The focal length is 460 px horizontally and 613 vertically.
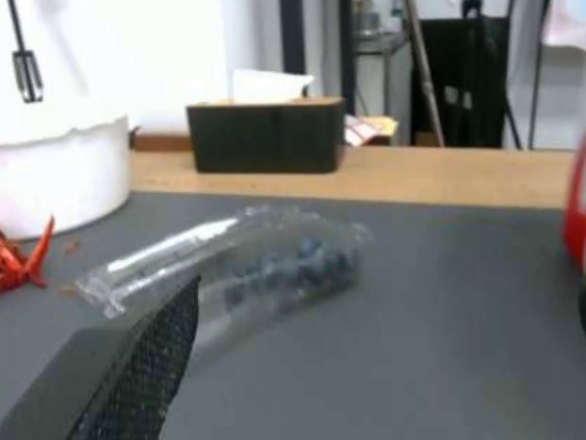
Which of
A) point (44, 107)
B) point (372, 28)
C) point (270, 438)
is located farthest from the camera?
point (372, 28)

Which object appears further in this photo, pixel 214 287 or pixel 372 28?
pixel 372 28

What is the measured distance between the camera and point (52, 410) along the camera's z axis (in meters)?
0.077

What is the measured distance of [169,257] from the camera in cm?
42.6

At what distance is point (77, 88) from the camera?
3.194 feet

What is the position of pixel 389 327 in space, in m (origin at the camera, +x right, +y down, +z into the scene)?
(0.074, 0.062, 0.341)

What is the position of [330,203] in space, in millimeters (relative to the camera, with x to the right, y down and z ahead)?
(49, -15, 583)

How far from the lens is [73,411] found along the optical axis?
77 mm

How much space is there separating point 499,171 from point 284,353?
467 millimetres

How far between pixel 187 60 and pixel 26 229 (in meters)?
0.406

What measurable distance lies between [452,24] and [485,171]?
2.170m

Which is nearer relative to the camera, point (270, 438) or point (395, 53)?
point (270, 438)

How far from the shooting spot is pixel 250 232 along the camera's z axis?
1.424 feet

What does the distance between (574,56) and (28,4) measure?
267.7 cm

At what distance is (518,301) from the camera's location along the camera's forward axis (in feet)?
1.154

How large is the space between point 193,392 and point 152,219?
315 mm

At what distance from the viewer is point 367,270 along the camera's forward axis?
16.59 inches

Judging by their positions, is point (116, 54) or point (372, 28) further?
point (372, 28)

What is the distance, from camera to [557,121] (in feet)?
8.679

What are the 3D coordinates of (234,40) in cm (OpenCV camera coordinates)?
(-10.6, -25.0, 89.4)

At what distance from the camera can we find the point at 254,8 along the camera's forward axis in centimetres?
96.2

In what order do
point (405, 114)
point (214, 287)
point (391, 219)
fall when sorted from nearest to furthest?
point (214, 287) → point (391, 219) → point (405, 114)

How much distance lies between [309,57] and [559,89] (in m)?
2.134
